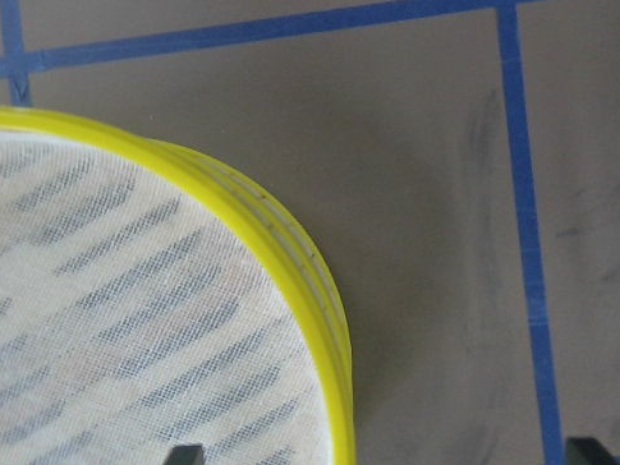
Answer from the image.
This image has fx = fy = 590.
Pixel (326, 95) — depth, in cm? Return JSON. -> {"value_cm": 28.7}
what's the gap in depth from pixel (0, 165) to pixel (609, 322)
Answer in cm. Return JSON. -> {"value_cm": 7.7}
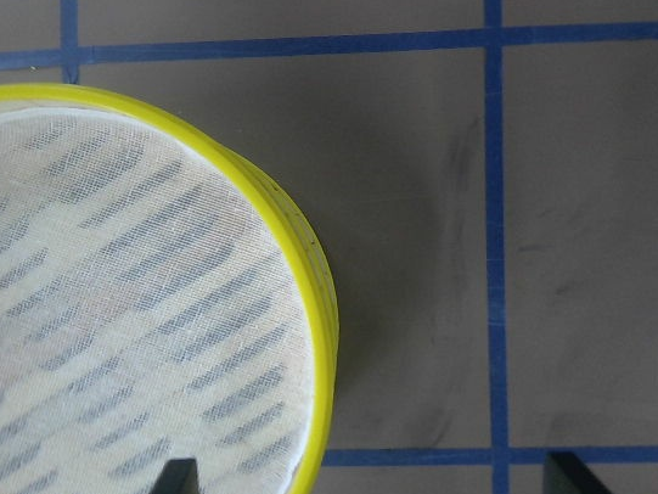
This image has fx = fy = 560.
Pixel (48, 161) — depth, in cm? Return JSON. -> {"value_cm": 23.8}
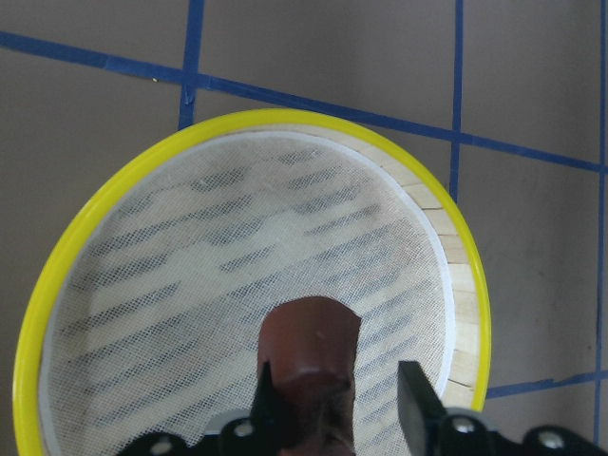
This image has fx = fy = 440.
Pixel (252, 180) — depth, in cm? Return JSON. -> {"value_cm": 21.5}
